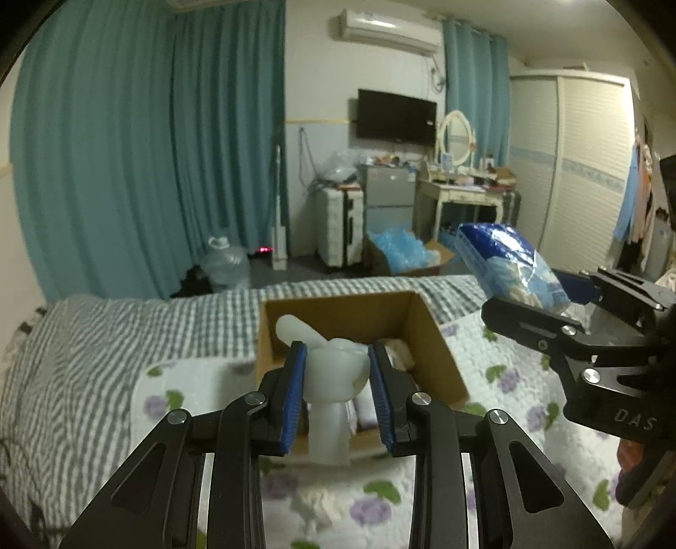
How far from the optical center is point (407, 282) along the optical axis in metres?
0.567

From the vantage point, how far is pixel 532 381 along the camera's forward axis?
0.310 metres

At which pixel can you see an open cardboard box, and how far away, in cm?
[439,338], 28.8 cm

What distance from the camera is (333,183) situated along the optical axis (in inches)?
66.55

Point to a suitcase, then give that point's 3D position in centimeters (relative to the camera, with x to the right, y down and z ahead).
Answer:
(340, 228), at (2.8, -37.7, 173.1)

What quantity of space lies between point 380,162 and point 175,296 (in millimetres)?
1736

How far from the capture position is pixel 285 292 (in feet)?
1.705

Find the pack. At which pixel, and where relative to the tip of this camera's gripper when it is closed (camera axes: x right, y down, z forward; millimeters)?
(507,262), offset (90, -46, -15)

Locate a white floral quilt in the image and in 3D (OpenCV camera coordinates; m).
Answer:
(507, 380), at (0.275, 0.154, 0.332)

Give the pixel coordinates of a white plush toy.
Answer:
[333, 380]

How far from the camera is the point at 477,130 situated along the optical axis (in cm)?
184.0

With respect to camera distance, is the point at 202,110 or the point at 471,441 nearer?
the point at 471,441

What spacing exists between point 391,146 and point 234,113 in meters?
1.268

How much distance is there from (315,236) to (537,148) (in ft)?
7.478

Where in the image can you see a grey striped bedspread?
[105,338]

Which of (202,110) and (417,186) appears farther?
(417,186)

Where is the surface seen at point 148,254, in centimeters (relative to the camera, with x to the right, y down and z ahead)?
(-110.4, -17.6, 124.3)

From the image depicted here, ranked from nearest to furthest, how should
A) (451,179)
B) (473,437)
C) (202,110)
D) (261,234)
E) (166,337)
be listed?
(473,437) → (166,337) → (202,110) → (451,179) → (261,234)

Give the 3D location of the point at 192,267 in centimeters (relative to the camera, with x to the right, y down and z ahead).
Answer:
(-115.0, -13.8, 186.8)

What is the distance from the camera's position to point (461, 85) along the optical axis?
1.622 meters

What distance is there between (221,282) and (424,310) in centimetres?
139.4

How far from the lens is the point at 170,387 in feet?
0.997

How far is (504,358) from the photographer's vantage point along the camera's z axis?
36.4cm
